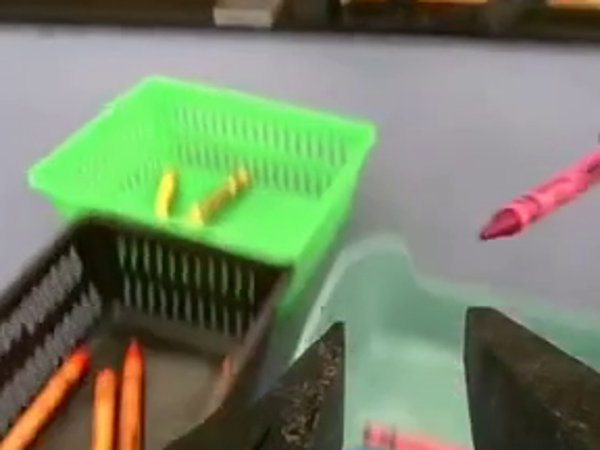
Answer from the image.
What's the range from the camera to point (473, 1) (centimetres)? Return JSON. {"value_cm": 58.9}
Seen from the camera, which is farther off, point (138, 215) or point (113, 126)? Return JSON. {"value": "point (113, 126)"}
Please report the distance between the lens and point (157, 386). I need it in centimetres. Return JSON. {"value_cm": 31.3}
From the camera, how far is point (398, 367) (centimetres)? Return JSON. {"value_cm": 31.3}
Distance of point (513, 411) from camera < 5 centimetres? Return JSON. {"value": false}
